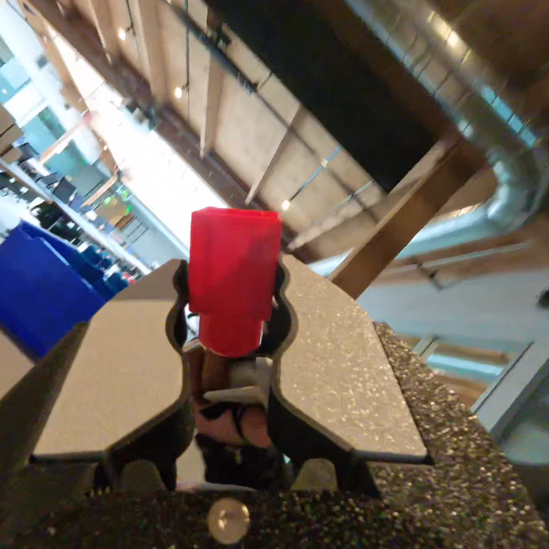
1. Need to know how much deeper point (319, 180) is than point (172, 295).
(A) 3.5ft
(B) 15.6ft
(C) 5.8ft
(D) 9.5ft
(B) 15.6ft
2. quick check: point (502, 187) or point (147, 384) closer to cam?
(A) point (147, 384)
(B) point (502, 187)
(A) point (147, 384)
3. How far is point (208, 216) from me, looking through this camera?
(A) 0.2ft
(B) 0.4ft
(B) 0.4ft
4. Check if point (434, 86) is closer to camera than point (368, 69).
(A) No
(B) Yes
(B) Yes
